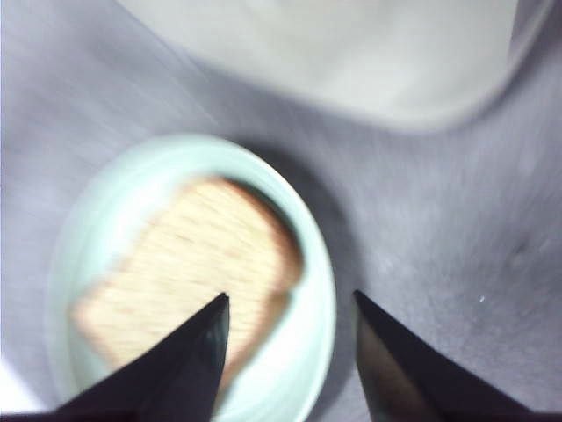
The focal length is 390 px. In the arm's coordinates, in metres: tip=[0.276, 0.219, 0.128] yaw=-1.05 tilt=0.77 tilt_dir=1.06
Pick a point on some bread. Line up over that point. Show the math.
Bread: pixel (217, 241)
Spot straight below the gripper: (374, 312)
Gap right in the picture ~ -0.089 m
Gap up in the picture ~ 0.040 m
Picture right, in the arm's axes = (cos(yaw), sin(yaw)) = (cos(-1.05), sin(-1.05)) = (0.498, -0.867)
Picture up, in the arm's axes = (-sin(yaw), cos(yaw)) = (0.867, 0.498)
Move = gap right * picture right + gap up * picture up = -0.089 * (0.498, -0.867) + 0.040 * (0.867, 0.498) = (-0.010, 0.097) m
New position = tip + move = (0.276, 0.219) + (-0.010, 0.097) = (0.266, 0.316) m
Distance to move = sqrt((-0.010)**2 + 0.097**2) = 0.098 m
Lined up to begin with (within 0.02 m)? 0.098 >= 0.02, so no
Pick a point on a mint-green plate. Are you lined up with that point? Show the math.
Mint-green plate: pixel (277, 387)
Spot straight below the gripper: (374, 312)
Gap right in the picture ~ -0.059 m
Gap up in the picture ~ -0.042 m
Picture right, in the arm's axes = (cos(yaw), sin(yaw)) = (cos(-1.05), sin(-1.05)) = (0.498, -0.867)
Picture up, in the arm's axes = (-sin(yaw), cos(yaw)) = (0.867, 0.498)
Move = gap right * picture right + gap up * picture up = -0.059 * (0.498, -0.867) + (-0.042) * (0.867, 0.498) = (-0.066, 0.030) m
New position = tip + move = (0.276, 0.219) + (-0.066, 0.030) = (0.210, 0.249) m
Distance to move = sqrt((-0.066)**2 + 0.030**2) = 0.072 m
Lined up (within 0.02 m)? 0.072 >= 0.02, so no
